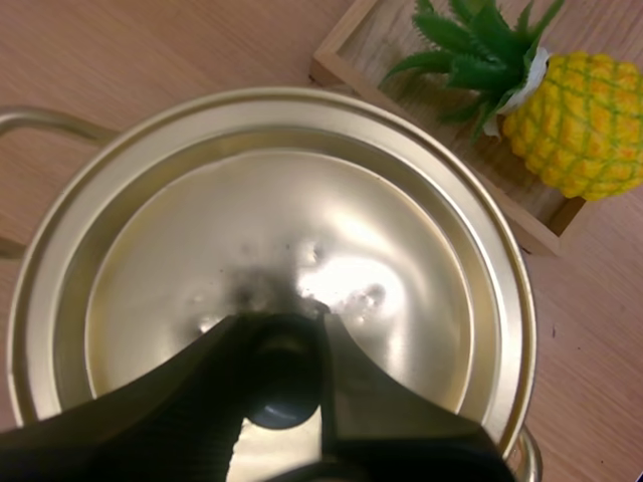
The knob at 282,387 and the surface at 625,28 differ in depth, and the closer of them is the knob at 282,387.
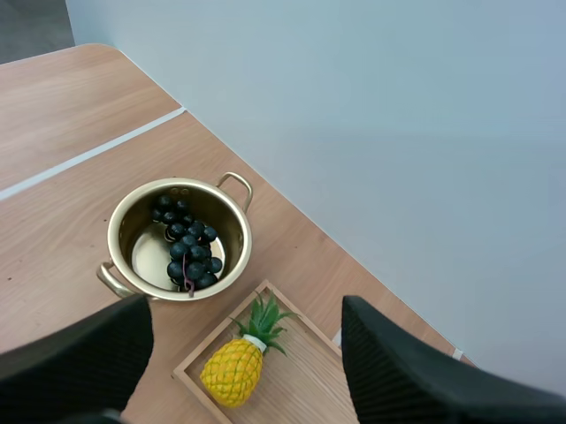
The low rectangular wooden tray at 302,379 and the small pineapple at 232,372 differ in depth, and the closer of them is the small pineapple.
